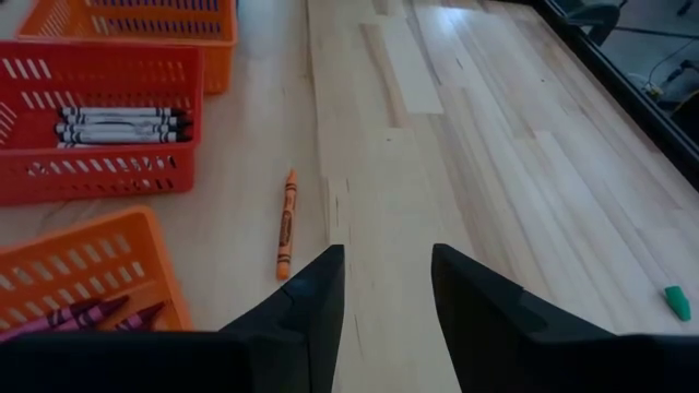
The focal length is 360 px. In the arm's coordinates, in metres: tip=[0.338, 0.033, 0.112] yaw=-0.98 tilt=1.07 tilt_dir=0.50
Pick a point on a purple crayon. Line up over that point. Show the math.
Purple crayon: pixel (105, 309)
Going straight down, the gripper lands at: (334, 369)
Error right in the image ~ -0.130 m
Error up in the image ~ 0.022 m
Image right, in the arm's axes = (cos(yaw), sin(yaw)) = (cos(-0.98), sin(-0.98)) = (0.557, -0.830)
Image up, in the arm's axes = (-sin(yaw), cos(yaw)) = (0.830, 0.557)
Move = error right * image right + error up * image up = -0.130 * (0.557, -0.830) + 0.022 * (0.830, 0.557) = (-0.054, 0.120) m
New position = tip + move = (0.338, 0.033) + (-0.054, 0.120) = (0.284, 0.153) m
Length of the move = sqrt((-0.054)**2 + 0.120**2) = 0.132 m
Lined up before the move (within 0.02 m)? 0.132 >= 0.02, so no
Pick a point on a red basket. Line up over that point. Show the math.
Red basket: pixel (57, 75)
Going straight down, the gripper lands at: (334, 369)
Error right in the image ~ -0.217 m
Error up in the image ~ 0.178 m
Image right, in the arm's axes = (cos(yaw), sin(yaw)) = (cos(-0.98), sin(-0.98)) = (0.557, -0.830)
Image up, in the arm's axes = (-sin(yaw), cos(yaw)) = (0.830, 0.557)
Move = error right * image right + error up * image up = -0.217 * (0.557, -0.830) + 0.178 * (0.830, 0.557) = (0.027, 0.279) m
New position = tip + move = (0.338, 0.033) + (0.027, 0.279) = (0.365, 0.312) m
Length of the move = sqrt(0.027**2 + 0.279**2) = 0.280 m
Lined up before the move (within 0.02 m)? 0.280 >= 0.02, so no
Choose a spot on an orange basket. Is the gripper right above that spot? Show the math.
Orange basket: pixel (161, 22)
Going straight down, the gripper lands at: (334, 369)
Error right in the image ~ -0.186 m
Error up in the image ~ 0.298 m
Image right, in the arm's axes = (cos(yaw), sin(yaw)) = (cos(-0.98), sin(-0.98)) = (0.557, -0.830)
Image up, in the arm's axes = (-sin(yaw), cos(yaw)) = (0.830, 0.557)
Move = error right * image right + error up * image up = -0.186 * (0.557, -0.830) + 0.298 * (0.830, 0.557) = (0.144, 0.320) m
New position = tip + move = (0.338, 0.033) + (0.144, 0.320) = (0.482, 0.353) m
Length of the move = sqrt(0.144**2 + 0.320**2) = 0.351 m
Lined up (within 0.02 m)? 0.351 >= 0.02, so no
